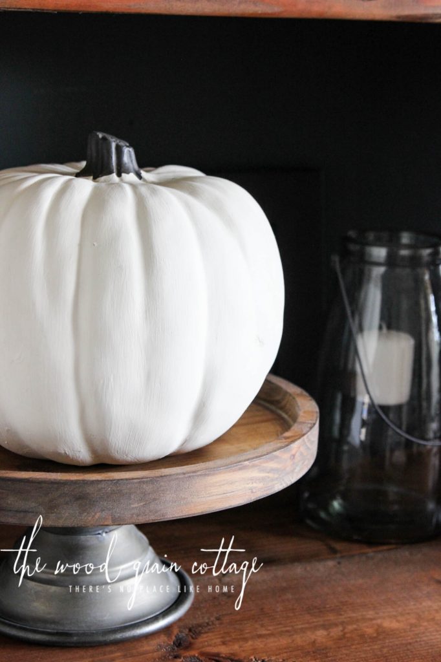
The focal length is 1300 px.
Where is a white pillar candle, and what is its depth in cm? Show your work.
Position in the image: (385, 365)
Edge pixels: (383, 330), (388, 405)
Size in pixels = sqrt((388 - 383)^2 + (405 - 330)^2) = 75 px
Physical size ≈ 6.1 cm
Distance from the camera = focal length * physical size / size in pixels = 1300 * 6.1 / 75 = 105.7 cm
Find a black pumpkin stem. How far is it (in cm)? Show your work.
Position in the image: (108, 157)
Edge pixels: (87, 152), (137, 163)
Size in pixels = sqrt((137 - 87)^2 + (163 - 152)^2) = 51 px
Physical size ≈ 3.3 cm
Distance from the camera = focal length * physical size / size in pixels = 1300 * 3.3 / 51 = 84.1 cm
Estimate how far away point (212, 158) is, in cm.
110.6
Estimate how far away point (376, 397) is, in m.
1.059
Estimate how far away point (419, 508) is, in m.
1.072
